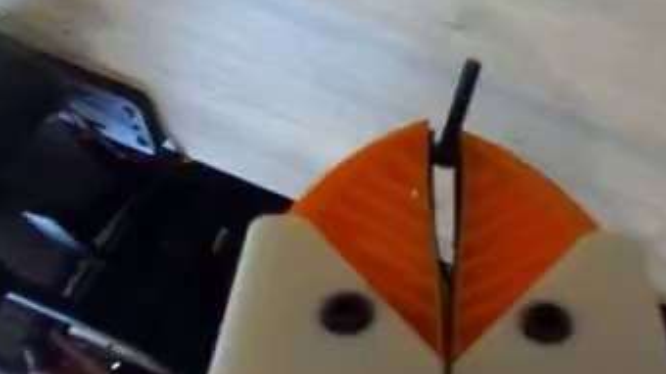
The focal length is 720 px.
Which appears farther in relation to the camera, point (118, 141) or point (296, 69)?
point (118, 141)

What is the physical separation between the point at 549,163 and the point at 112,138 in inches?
12.91

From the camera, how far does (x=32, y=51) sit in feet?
1.585

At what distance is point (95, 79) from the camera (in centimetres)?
47.3

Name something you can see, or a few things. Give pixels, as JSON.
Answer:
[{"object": "thin dark screw", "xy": [459, 114]}]

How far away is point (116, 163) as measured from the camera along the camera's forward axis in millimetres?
580

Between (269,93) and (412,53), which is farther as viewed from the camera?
(269,93)

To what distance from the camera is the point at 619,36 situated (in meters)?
0.254

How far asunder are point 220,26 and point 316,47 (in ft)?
0.177

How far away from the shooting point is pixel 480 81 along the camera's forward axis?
0.312 meters

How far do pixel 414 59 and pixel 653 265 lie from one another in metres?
0.183

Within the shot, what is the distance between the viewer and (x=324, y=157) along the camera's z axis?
1.441ft

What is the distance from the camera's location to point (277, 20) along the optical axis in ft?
1.121

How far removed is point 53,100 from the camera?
0.510 m

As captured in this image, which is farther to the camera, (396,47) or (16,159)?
(16,159)

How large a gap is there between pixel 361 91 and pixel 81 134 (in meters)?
0.275

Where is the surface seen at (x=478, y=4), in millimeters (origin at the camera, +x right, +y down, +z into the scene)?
(57, -72, 273)

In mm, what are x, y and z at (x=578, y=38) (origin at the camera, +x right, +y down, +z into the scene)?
(94, -57, 264)
